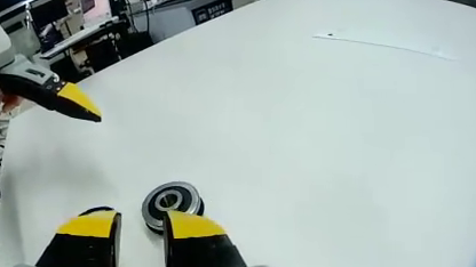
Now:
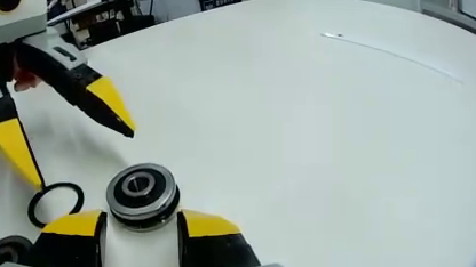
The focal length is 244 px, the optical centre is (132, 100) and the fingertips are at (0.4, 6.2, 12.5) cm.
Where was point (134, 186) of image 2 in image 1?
[165, 202]
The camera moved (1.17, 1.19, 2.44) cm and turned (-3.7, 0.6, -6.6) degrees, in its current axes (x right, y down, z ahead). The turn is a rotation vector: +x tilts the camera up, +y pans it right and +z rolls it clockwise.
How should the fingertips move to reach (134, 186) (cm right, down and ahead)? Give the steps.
Match in image 1: (165, 202)
Lens distortion: too large to triangulate
Estimated depth ≈ 13.7 cm
Right of the camera ≈ 0.1 cm
Down from the camera ≈ 5.1 cm
From the fingertips = (right, down, depth) - fingertips = (0.1, 5.1, 13.7) - (0.4, 6.2, 12.5) = (-0.3, -1.1, 1.2) cm
Would closing now pinch that exact spot? maybe
